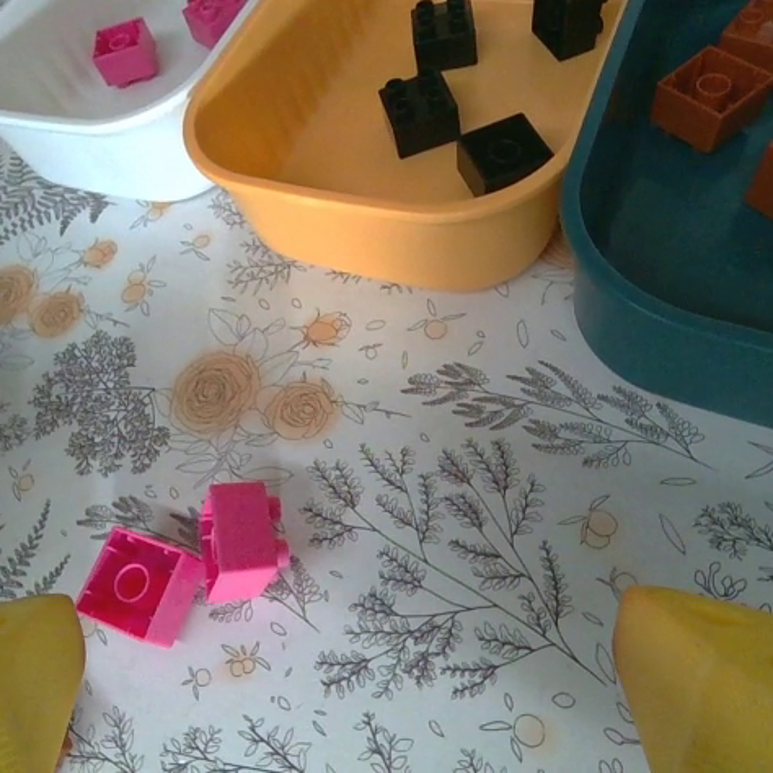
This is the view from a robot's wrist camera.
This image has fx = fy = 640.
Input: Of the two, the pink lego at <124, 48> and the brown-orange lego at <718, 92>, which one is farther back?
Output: The pink lego
